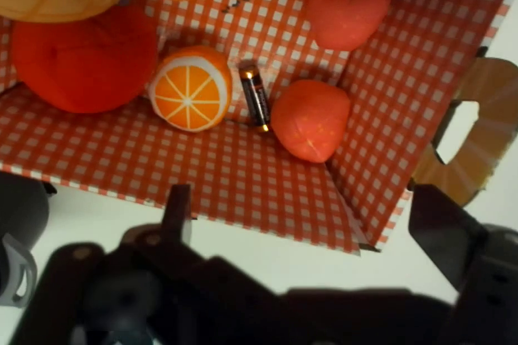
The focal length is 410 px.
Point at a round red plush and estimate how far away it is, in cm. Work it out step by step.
Position in the image: (84, 60)
Edge pixels: (17, 73), (156, 51)
Size in the image = √((156 - 17)² + (73 - 51)²) = 141 px
True size ≈ 7.9 cm
Distance = focal length · true size / size in the image = 410 · 7.9 / 141 = 23.0 cm
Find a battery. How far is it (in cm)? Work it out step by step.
Position in the image: (254, 96)
Edge pixels: (246, 61), (265, 132)
Size in the image = √((265 - 246)² + (132 - 61)²) = 73 px
True size ≈ 5.4 cm
Distance = focal length · true size / size in the image = 410 · 5.4 / 73 = 30.3 cm
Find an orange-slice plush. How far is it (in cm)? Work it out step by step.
Position in the image: (190, 89)
Edge pixels: (173, 127), (213, 49)
Size in the image = √((213 - 173)² + (127 - 49)²) = 88 px
True size ≈ 5.7 cm
Distance = focal length · true size / size in the image = 410 · 5.7 / 88 = 26.6 cm
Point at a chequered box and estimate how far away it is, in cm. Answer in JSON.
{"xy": [251, 183], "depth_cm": 26.6}
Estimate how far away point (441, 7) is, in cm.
22.3
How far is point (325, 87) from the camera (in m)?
0.273
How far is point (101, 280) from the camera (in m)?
0.105
